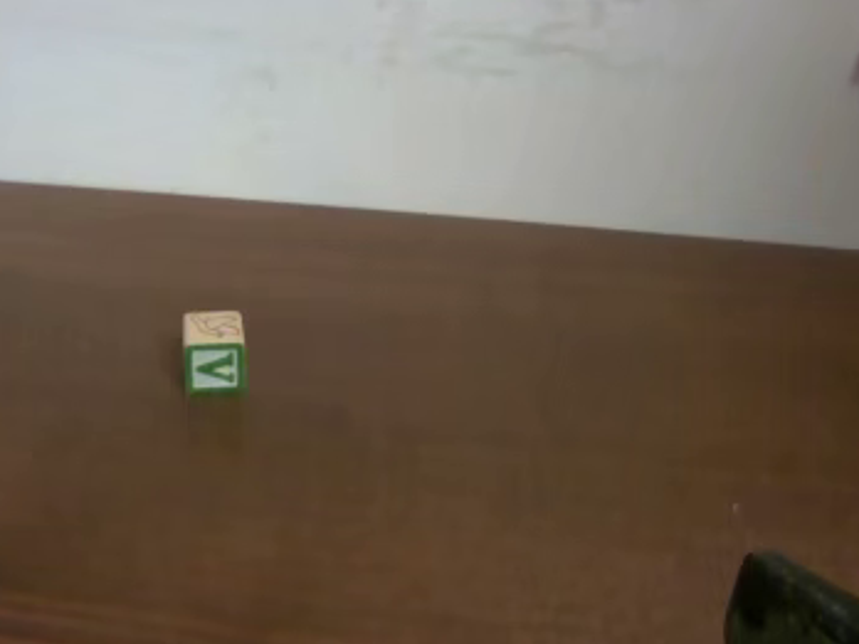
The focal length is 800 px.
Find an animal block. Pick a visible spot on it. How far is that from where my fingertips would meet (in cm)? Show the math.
Where the fingertips would meet: at (339, 590), depth ≈ 9.5 cm
Animal block: at (213, 326), depth ≈ 40.5 cm
Ahead = object depth − fingertip depth = 40.5 − 9.5 = 31.0 cm
Right of the fingertips ≈ -6.4 cm
Down from the fingertips ≈ -1.9 cm
Distance = √(ahead² + right² + down²) = √(31.0² + (-6.4)² + (-1.9)²) = 31.7 cm
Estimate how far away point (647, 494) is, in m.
0.364
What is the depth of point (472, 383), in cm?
43.1
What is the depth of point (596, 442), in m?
0.394
